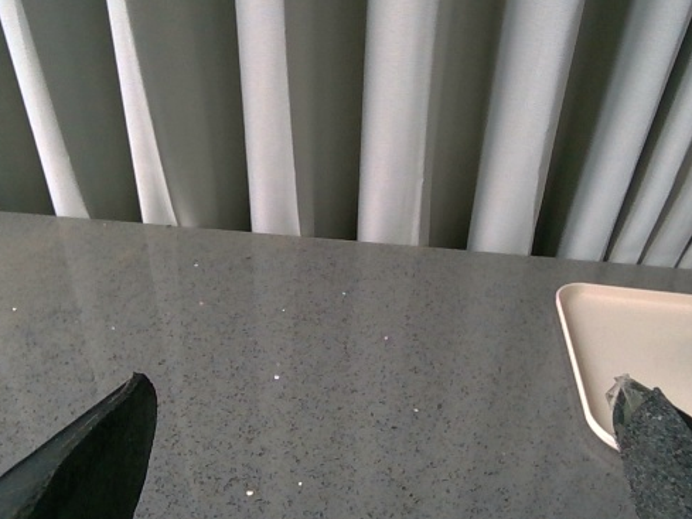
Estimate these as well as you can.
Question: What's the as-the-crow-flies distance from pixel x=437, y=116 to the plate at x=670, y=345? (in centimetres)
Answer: 31.1 centimetres

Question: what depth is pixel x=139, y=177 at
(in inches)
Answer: 26.0 inches

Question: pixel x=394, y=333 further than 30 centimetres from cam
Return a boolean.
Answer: true

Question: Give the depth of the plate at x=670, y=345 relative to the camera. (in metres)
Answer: 0.517 metres

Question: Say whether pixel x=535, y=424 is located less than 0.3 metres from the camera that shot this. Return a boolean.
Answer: false

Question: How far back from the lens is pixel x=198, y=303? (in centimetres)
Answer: 55.4 centimetres

